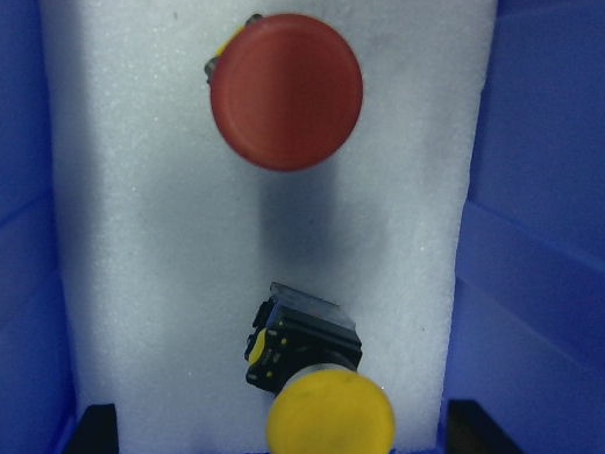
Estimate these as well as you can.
* **fingertips to the yellow button at 329,426:** 1.5 cm
* **distance, fingertips to the red button at 287,91:** 9.4 cm
